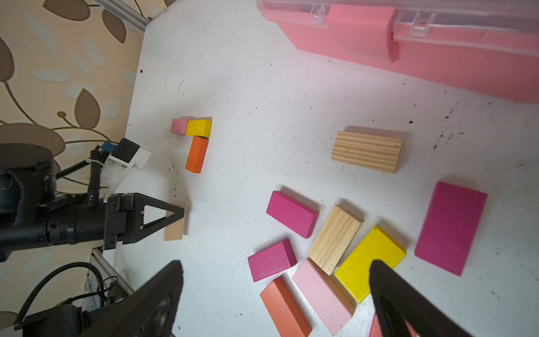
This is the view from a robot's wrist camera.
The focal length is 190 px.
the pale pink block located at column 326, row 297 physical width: 3cm
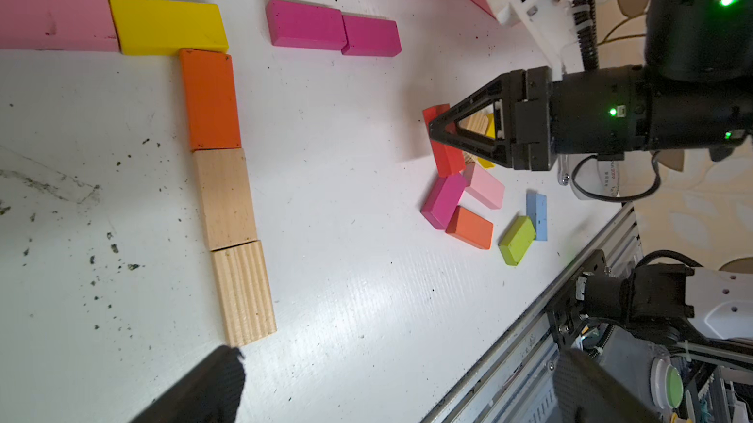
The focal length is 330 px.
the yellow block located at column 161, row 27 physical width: 3cm
